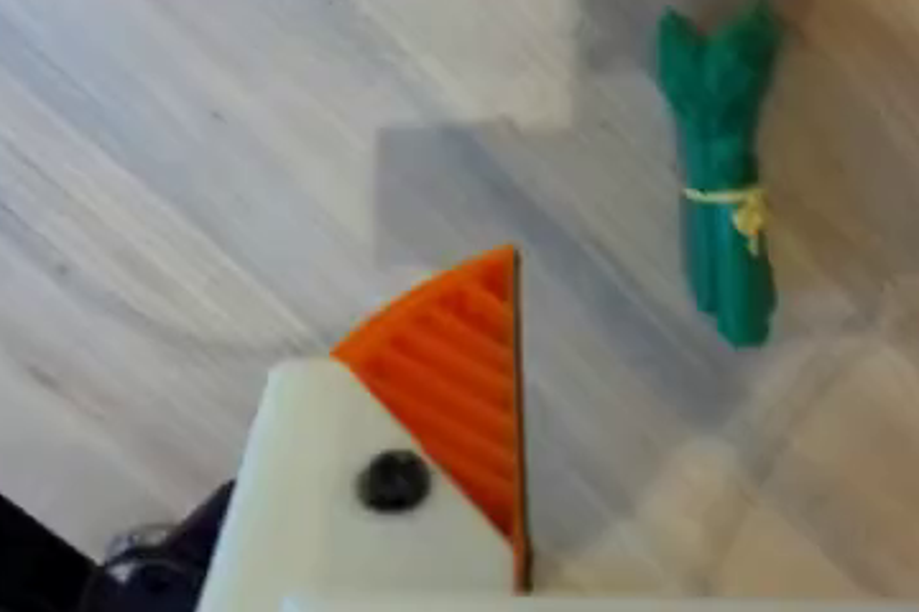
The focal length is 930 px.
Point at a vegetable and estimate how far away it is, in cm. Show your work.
Location: (723, 172)
Endpoints: (712, 319), (717, 26)
Size in pixels = sqrt((717 - 712)^2 + (319 - 26)^2) = 293 px
True size ≈ 9.0 cm
Distance from the camera = focal length * true size / size in pixels = 930 * 9.0 / 293 = 28.6 cm
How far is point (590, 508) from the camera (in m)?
0.340
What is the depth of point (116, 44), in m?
0.283
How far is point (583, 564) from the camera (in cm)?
34.9
